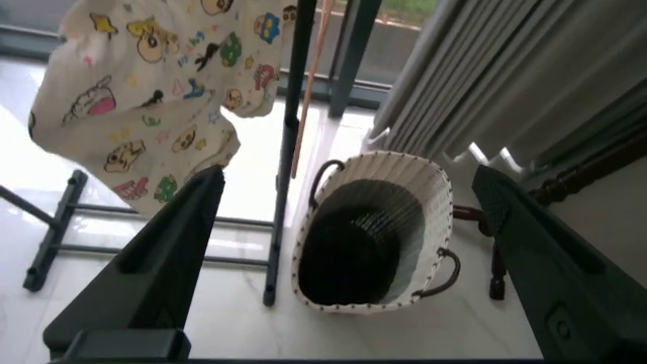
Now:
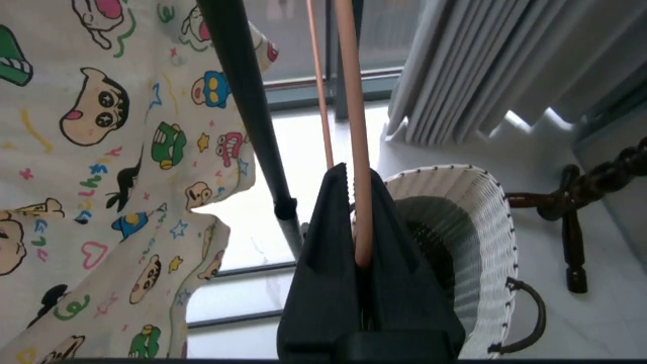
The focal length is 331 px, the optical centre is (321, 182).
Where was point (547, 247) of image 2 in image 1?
[480, 260]
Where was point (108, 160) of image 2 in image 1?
[209, 31]
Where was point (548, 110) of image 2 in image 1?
[504, 149]
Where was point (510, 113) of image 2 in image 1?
[473, 144]
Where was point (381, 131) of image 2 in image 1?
[365, 135]
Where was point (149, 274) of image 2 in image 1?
[187, 136]
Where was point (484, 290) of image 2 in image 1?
[420, 262]
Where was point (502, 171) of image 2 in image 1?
[457, 190]
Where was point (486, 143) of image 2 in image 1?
[450, 165]
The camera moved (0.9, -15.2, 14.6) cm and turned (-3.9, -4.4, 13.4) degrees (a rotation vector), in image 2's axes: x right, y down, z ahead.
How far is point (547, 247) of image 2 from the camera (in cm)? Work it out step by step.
Same point in image 1: (480, 260)
Lens distortion: small
Corrected for the turn = (480, 260) rotated by (3.9, 4.4, -13.4) degrees = (522, 197)
Disparity in y = 197 − 247 = -50 px
Pixels from centre = 197 − 182 = 15 px
Depth = (focal length × move down − pixels from centre × move ahead) ÷ disparity = (331 × (-15.2) − 15 × 14.6) ÷ (-50) = (-5031.2 − 219) ÷ (-50) = -5250.2 ÷ (-50) = 105.0 cm
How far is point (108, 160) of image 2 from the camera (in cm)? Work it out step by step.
Same point in image 1: (209, 31)
Lens distortion: small
Corrected for the turn = (209, 31) rotated by (3.9, 4.4, -13.4) degrees = (199, 35)
Disparity in y = 35 − 160 = -125 px
Pixels from centre = 35 − 182 = -147 px
Depth = (focal length × move down − pixels from centre × move ahead) ÷ disparity = (331 × (-15.2) − (-147) × 14.6) ÷ (-125) = (-5031.2 − (-2146.2)) ÷ (-125) = -2885 ÷ (-125) = 23.1 cm
